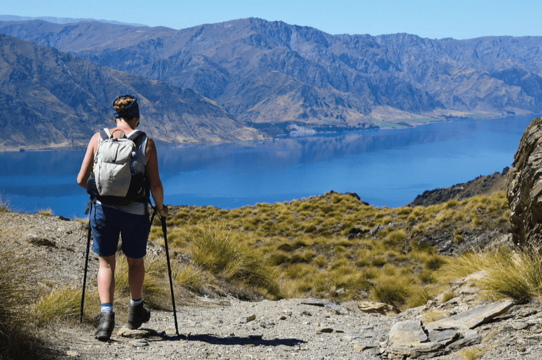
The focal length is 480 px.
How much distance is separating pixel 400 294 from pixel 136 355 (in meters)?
7.34

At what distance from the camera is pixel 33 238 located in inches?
304

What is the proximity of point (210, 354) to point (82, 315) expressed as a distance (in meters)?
1.50

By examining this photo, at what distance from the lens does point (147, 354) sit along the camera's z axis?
4.50 metres

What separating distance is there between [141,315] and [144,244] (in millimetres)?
873

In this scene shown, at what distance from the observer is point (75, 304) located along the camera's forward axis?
5.28 metres

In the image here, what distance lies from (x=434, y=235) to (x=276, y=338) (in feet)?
41.2

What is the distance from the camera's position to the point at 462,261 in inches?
325

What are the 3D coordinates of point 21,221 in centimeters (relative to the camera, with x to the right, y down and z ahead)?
(-464, 77, 895)

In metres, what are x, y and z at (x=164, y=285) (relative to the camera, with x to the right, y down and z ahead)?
(-1.59, 1.58, 7.18)

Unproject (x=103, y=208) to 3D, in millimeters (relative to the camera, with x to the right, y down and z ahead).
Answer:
(-1596, 272, 4588)

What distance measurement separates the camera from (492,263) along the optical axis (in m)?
7.05

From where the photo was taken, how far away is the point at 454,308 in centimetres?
614

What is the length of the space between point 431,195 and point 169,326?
42624 millimetres

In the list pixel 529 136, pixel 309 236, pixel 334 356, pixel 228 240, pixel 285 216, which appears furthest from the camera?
pixel 285 216

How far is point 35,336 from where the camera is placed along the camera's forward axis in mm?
4098

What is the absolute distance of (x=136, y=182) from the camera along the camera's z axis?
4.56m

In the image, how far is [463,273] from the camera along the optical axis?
8046mm

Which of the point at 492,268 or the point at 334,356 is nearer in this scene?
the point at 334,356

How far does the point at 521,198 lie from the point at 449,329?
2864mm

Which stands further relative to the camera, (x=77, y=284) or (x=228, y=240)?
(x=228, y=240)

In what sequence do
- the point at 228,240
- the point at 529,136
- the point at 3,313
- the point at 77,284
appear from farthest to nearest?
the point at 228,240 > the point at 529,136 > the point at 77,284 > the point at 3,313

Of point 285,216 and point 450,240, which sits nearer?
point 450,240
